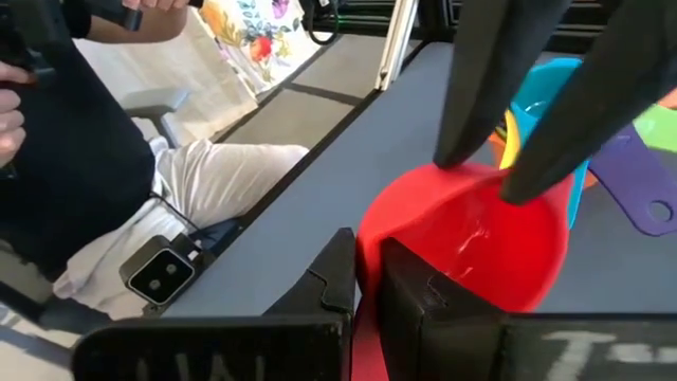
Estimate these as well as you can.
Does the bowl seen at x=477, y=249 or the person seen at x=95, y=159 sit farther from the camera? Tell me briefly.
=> The farther one is the person.
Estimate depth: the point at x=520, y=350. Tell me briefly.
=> 4 centimeters or so.
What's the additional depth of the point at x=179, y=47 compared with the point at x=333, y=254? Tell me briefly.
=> Close to 199 centimeters.
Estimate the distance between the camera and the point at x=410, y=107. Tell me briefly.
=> Roughly 39 centimeters from the viewpoint.
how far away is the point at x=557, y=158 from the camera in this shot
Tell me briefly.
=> It's about 9 centimeters away.
